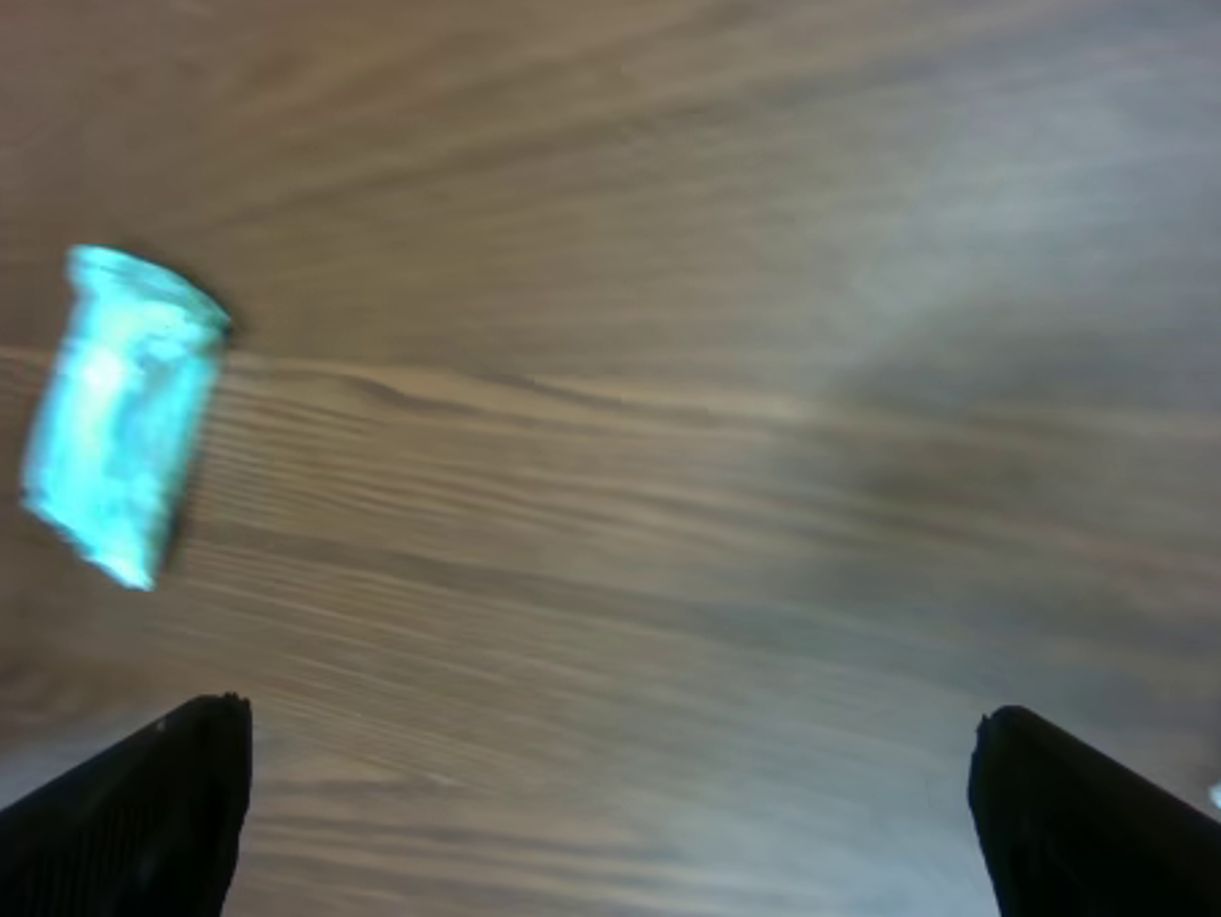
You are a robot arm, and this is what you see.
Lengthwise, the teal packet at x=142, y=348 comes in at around 126 millimetres.
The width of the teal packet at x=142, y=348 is 62 millimetres.
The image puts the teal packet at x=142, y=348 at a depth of 349 millimetres.
